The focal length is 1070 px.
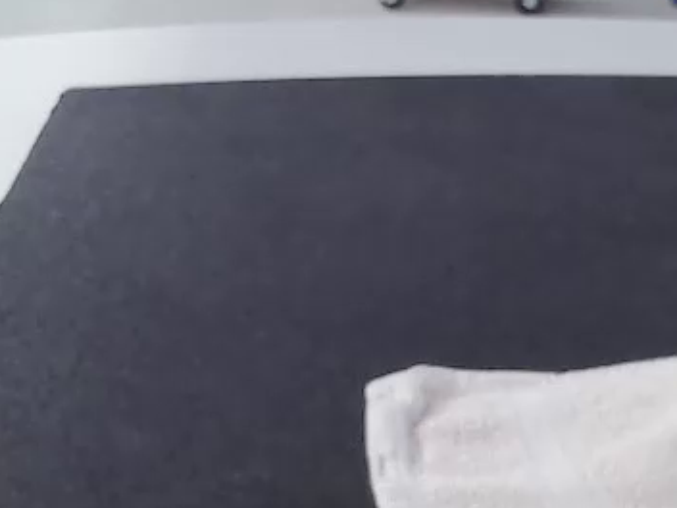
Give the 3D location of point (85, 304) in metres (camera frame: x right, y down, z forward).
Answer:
(-0.134, 0.027, 0.547)

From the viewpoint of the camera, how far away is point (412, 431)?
17.53 inches

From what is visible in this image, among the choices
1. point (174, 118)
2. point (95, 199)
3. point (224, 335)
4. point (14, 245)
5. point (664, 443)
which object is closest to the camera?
point (664, 443)

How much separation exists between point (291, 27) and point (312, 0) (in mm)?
3297

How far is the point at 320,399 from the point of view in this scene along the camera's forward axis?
470mm

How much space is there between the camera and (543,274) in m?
0.571

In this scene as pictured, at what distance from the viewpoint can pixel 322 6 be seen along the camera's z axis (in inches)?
163.07

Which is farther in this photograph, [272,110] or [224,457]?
[272,110]

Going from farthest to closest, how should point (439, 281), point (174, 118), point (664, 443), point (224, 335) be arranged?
point (174, 118)
point (439, 281)
point (224, 335)
point (664, 443)

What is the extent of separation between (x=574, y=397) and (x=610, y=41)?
2.017 ft

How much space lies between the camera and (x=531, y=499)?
1.325 ft

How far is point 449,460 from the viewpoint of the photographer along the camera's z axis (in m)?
0.428

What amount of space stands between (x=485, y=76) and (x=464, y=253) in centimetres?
32.1

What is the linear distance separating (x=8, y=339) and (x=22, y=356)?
0.064 ft

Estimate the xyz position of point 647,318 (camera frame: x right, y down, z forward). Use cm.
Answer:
(15.8, 3.3, 52.5)

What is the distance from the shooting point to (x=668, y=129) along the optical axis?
76.8cm

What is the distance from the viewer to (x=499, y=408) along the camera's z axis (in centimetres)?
45.9

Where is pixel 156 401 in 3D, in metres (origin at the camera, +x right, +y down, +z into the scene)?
(-0.082, 0.066, 0.470)

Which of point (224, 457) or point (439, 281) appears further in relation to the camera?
point (439, 281)

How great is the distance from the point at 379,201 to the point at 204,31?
445 millimetres

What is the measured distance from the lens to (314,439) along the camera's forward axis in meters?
0.444

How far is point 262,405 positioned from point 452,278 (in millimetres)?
148

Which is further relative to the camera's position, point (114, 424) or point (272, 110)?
point (272, 110)
